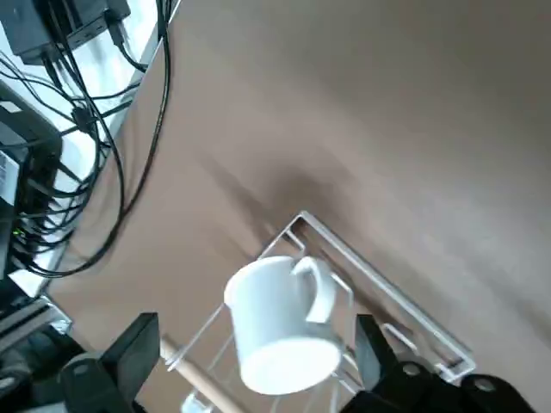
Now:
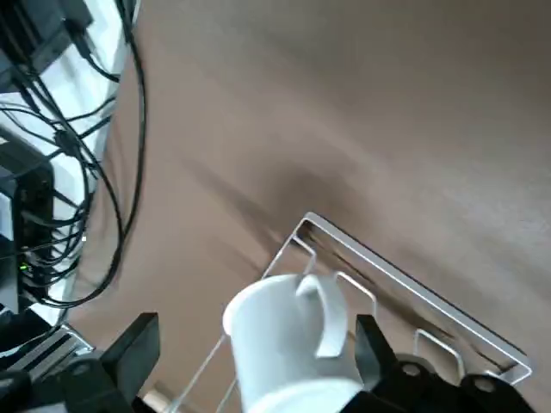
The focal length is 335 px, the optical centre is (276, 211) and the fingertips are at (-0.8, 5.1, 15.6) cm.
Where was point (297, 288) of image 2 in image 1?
[293, 267]
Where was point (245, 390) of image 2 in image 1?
[241, 345]
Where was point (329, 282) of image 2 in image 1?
[323, 264]
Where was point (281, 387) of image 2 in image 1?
[274, 341]
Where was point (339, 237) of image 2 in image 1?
[327, 236]
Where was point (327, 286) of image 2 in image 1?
[321, 267]
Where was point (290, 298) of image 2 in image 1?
[286, 276]
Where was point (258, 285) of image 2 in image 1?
[258, 263]
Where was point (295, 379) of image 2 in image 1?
[286, 336]
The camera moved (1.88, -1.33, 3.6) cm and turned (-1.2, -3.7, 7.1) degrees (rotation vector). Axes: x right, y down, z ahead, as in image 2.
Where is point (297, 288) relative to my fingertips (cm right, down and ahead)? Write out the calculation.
Same point in image 1: (293, 267)
Lens distortion: small
Without the rotation = (293, 267) rotated by (1.2, 3.7, -7.1) degrees = (321, 256)
Disparity in y = 256 − 288 = -32 px
Pixels from centre = 256 − 211 = 45 px
Depth = (focal length × move down − pixels from centre × move ahead) / disparity = (335 × (-1.33) − 45 × 3.6) / (-32) = (-445.55 − 162) / (-32) = -607.55 / (-32) = 19.0 cm
Right of the camera = (x − centre x) × depth / focal length = (297 − 276) × 19.0 / 335 = 1.2 cm
Down from the camera = (y − centre y) × depth / focal length = (288 − 211) × 19.0 / 335 = 4.4 cm
From the fingertips = (right, down, depth) − fingertips = (1.2, 4.4, 19.0) − (-0.8, 5.1, 15.6) = (2.0, -0.7, 3.4) cm
Between the fingers? no
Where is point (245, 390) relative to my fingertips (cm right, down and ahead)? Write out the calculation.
Same point in image 1: (241, 345)
Lens distortion: small
Without the rotation = (241, 345) rotated by (1.2, 3.7, -7.1) degrees = (279, 338)
Disparity in y = 338 − 390 = -52 px
Pixels from centre = 338 − 211 = 127 px
Depth = (focal length × move down − pixels from centre × move ahead) / disparity = (335 × (-1.33) − 127 × 3.6) / (-52) = (-445.55 − 457.2) / (-52) = -902.75 / (-52) = 17.4 cm
Right of the camera = (x − centre x) × depth / focal length = (245 − 276) × 17.4 / 335 = -1.6 cm
Down from the camera = (y − centre y) × depth / focal length = (390 − 211) × 17.4 / 335 = 9.3 cm
From the fingertips = (right, down, depth) − fingertips = (-1.6, 9.3, 17.4) − (-0.8, 5.1, 15.6) = (-0.8, 4.2, 1.8) cm
Between the fingers? no
